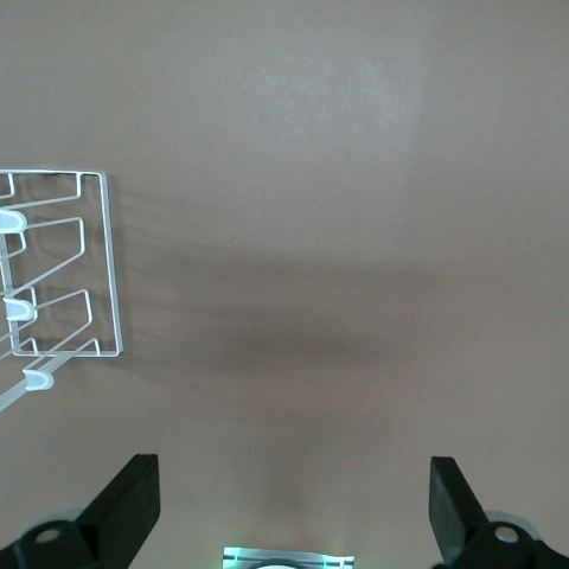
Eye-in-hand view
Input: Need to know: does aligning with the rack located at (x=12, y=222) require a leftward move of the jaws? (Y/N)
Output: Y.
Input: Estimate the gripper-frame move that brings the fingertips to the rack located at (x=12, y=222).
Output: Left: 10.2 inches / up: 3.9 inches / forward: 9.3 inches.
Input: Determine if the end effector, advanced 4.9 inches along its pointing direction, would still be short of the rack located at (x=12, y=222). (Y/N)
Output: Y.
